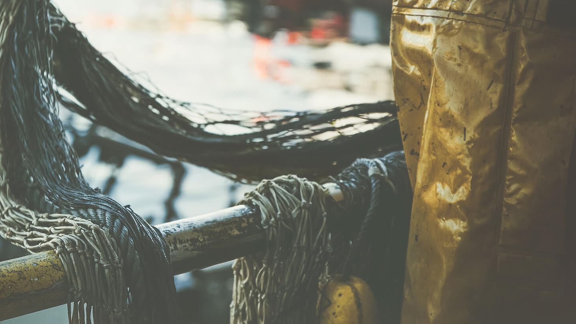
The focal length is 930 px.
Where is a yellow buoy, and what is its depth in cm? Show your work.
Position in the image: (347, 302)
Opposite edges: (319, 297), (377, 306)
Apparent size = √((377 − 319)² + (306 − 297)²) = 59 px
Real size ≈ 6.8 cm
Depth = focal length × real size ÷ apparent size = 930 × 6.8 ÷ 59 = 107.2 cm
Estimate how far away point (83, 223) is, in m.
0.93
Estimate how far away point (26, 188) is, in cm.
101.1
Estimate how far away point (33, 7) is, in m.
1.05
